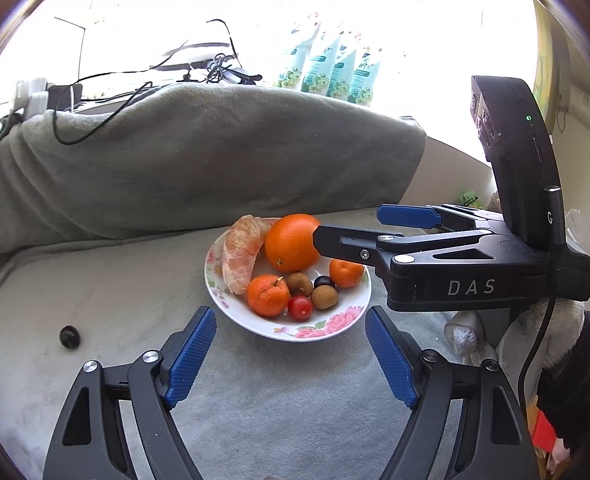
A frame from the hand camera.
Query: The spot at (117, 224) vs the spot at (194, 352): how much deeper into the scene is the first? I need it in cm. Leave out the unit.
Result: 15.8
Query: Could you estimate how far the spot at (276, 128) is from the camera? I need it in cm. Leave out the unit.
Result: 27.0
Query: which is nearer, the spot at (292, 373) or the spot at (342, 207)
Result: spot at (292, 373)
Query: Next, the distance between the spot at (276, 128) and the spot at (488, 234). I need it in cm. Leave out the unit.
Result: 26.1
